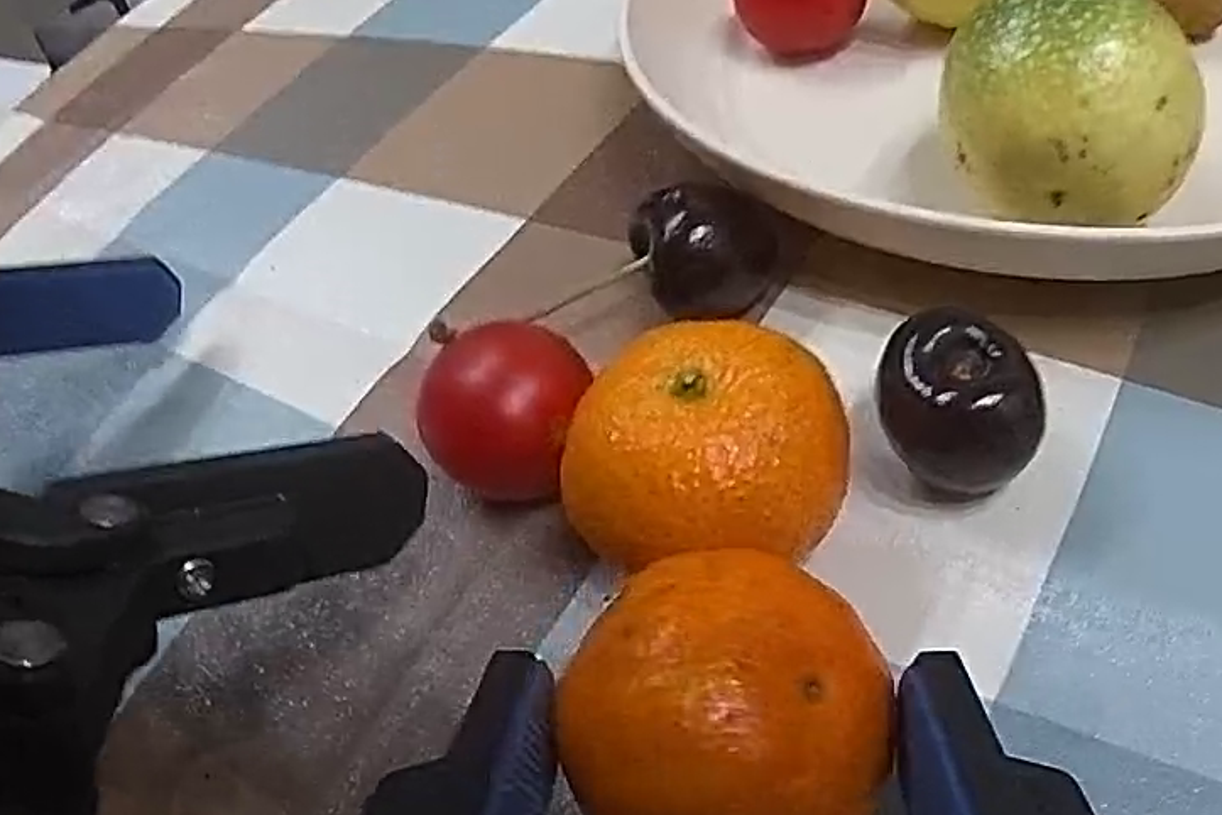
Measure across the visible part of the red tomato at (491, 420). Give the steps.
Physical size ≈ 2.9 cm
Edges: (470, 496), (521, 320)
Size in pixels = √((521 - 470)² + (496 - 320)²) = 183 px
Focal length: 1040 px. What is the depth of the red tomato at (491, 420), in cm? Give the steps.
Distance from the camera = focal length × physical size / size in pixels = 1040 × 2.9 / 183 = 16.5 cm
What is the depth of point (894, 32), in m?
0.245
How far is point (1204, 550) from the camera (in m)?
0.147
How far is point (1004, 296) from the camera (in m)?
0.187
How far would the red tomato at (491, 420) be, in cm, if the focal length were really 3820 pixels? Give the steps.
Distance from the camera = focal length × physical size / size in pixels = 3820 × 2.9 / 183 = 60.5 cm
